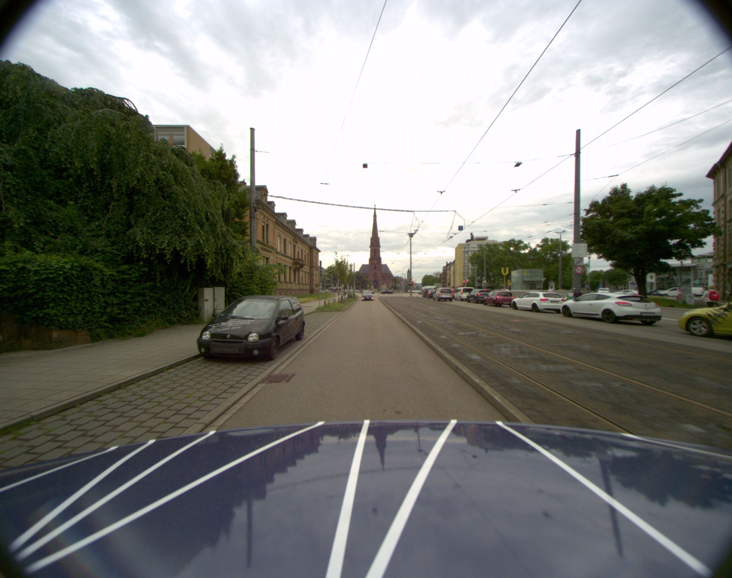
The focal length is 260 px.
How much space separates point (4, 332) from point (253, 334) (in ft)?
16.9

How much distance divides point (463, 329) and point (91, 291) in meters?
11.0

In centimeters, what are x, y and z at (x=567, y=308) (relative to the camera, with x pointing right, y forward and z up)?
(1102, 1419, -90)

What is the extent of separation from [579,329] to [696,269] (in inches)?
3313

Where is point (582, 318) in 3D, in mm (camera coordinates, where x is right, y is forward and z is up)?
(12081, 14469, -1502)

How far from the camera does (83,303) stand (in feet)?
20.0

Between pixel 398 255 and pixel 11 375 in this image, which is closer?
pixel 11 375

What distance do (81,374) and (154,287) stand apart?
13.5 ft

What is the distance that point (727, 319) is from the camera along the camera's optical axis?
744cm

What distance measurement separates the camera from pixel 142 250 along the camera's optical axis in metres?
7.39

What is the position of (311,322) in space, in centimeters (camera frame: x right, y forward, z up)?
(-287, 1330, -156)

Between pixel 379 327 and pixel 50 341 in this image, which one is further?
pixel 379 327

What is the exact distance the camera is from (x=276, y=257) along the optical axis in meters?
33.4

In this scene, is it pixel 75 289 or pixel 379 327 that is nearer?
pixel 75 289

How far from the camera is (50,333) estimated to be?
559cm

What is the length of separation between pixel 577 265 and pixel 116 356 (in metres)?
24.8

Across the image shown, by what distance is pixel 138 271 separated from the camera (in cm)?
757

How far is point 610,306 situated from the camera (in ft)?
37.8

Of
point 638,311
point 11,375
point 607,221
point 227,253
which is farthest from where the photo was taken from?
point 607,221

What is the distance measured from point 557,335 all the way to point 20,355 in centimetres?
1424

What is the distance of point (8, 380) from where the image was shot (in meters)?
4.30

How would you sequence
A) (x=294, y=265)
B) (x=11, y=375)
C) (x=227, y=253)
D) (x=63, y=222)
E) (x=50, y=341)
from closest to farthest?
(x=11, y=375) < (x=50, y=341) < (x=63, y=222) < (x=227, y=253) < (x=294, y=265)

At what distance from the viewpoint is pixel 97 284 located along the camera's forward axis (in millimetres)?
6400
